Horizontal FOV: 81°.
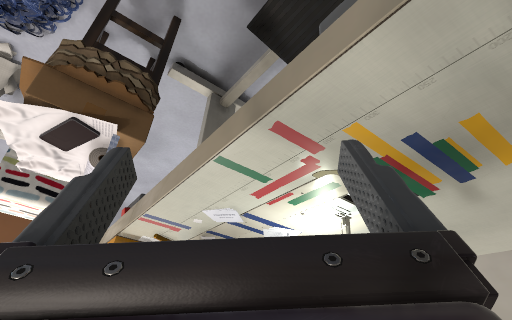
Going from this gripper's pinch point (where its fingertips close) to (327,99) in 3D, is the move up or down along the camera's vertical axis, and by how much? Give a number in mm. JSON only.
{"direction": "up", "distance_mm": 52}

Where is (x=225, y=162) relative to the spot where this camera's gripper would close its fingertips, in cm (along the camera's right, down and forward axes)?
(-2.6, 0.3, 19.3)

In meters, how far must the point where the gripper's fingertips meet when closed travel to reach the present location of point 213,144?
0.200

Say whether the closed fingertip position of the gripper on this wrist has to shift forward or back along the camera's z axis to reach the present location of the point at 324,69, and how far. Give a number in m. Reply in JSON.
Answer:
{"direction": "forward", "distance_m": 0.069}

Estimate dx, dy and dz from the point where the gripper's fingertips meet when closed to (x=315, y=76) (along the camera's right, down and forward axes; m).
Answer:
(0.058, -0.066, 0.076)

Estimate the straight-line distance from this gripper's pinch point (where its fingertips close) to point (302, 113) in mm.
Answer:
131

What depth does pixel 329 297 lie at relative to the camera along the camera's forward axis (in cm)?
6.1

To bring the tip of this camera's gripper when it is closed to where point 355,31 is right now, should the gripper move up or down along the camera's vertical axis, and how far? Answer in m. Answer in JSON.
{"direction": "up", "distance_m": 0.091}

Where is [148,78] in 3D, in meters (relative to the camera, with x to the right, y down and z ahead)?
(-0.251, -0.190, 0.703)

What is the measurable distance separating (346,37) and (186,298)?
21.3 centimetres

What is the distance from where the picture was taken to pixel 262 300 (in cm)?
6.1

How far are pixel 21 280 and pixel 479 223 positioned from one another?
549 mm

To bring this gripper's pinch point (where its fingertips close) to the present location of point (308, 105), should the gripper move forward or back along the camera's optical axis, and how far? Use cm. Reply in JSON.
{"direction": "forward", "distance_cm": 10.3}

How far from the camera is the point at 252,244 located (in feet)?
0.245

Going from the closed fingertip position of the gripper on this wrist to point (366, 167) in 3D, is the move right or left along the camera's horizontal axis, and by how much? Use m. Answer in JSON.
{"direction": "right", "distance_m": 0.059}

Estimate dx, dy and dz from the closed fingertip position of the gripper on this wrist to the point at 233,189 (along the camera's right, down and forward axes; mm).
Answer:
(-21, 41, 251)

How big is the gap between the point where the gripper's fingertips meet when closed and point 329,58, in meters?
0.119

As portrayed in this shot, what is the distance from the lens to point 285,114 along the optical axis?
0.278 metres

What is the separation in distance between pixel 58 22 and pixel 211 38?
54.2cm

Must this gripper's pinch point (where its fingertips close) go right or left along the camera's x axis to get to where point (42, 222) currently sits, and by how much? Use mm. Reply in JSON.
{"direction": "left", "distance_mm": 63}
